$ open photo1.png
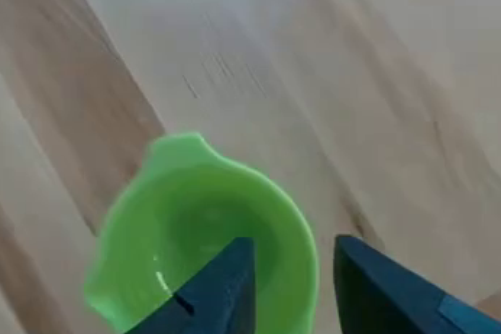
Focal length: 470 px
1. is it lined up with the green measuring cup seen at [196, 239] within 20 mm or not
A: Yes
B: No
B: No
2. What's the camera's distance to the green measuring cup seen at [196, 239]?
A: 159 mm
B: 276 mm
A: 159 mm
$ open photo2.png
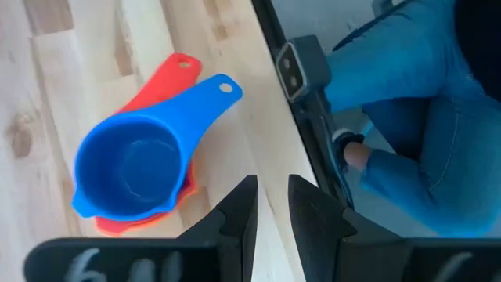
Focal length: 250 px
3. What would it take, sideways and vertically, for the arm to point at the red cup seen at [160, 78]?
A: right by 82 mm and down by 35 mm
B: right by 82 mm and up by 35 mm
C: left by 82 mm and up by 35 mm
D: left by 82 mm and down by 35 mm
C: left by 82 mm and up by 35 mm
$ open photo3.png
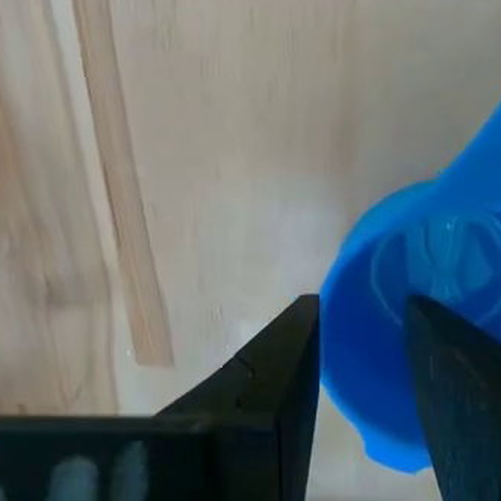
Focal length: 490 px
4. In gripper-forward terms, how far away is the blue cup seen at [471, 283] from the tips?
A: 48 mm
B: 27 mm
B: 27 mm
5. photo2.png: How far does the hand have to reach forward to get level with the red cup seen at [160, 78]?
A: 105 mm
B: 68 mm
A: 105 mm
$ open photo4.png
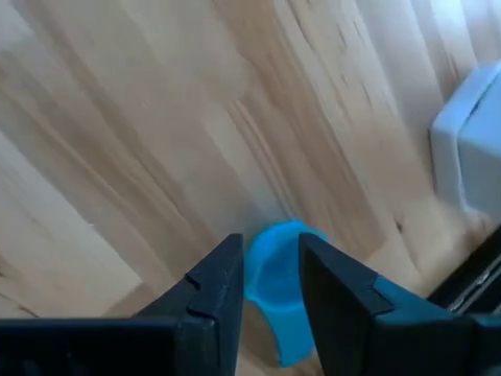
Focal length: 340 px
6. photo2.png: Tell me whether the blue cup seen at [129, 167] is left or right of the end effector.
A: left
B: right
A: left
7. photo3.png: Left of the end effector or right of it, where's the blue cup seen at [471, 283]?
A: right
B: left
A: right
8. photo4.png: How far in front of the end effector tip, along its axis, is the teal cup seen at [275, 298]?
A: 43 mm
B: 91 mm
B: 91 mm
